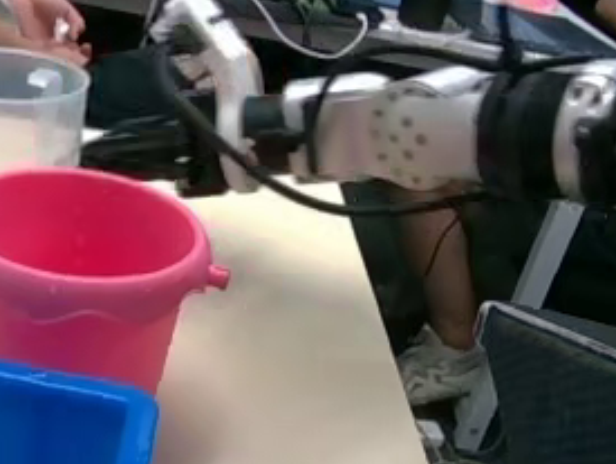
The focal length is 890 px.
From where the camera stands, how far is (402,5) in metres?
1.28

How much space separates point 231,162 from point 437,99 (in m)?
0.12

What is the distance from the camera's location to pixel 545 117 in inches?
17.04

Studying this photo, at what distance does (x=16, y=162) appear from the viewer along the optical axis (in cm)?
46.1

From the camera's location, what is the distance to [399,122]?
18.44 inches

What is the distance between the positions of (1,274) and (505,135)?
9.85 inches

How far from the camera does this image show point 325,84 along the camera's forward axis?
489 millimetres

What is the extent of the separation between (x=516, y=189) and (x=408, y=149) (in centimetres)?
5.7

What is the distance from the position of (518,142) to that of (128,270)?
0.643ft

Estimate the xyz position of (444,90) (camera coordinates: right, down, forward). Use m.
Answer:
(0.066, -0.071, 0.462)

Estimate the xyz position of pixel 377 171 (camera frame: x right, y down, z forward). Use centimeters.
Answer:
(3.4, -3.2, 48.3)

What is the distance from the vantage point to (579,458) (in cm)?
8.5

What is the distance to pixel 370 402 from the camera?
48.0 centimetres

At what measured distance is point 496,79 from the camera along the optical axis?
457 millimetres

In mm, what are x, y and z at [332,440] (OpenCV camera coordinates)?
(10, 104, 441)

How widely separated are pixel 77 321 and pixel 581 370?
267mm

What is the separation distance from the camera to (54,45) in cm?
103.8

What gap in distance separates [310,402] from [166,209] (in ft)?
0.45
